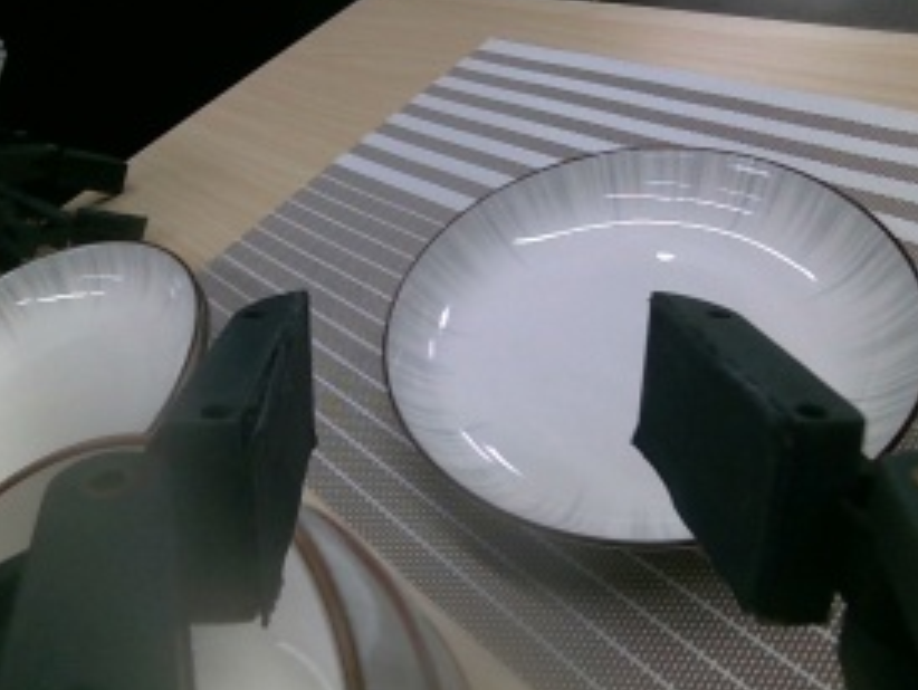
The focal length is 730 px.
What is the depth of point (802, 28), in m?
0.40
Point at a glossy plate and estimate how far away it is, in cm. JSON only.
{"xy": [350, 644], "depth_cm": 10.1}
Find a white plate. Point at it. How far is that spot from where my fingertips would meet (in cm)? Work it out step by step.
Where the fingertips would meet: pixel (471, 342), depth: about 11.2 cm
White plate: pixel (517, 326), depth: about 29.6 cm
Ahead = object depth - fingertip depth = 29.6 - 11.2 = 18.4 cm
Right of the fingertips: about 3.3 cm
Down from the fingertips: about 0.5 cm
Straight-line distance = sqrt(ahead^2 + right^2 + down^2) = sqrt(18.4^2 + 3.3^2 + 0.5^2) = 18.7 cm
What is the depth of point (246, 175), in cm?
46.0
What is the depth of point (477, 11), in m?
0.53
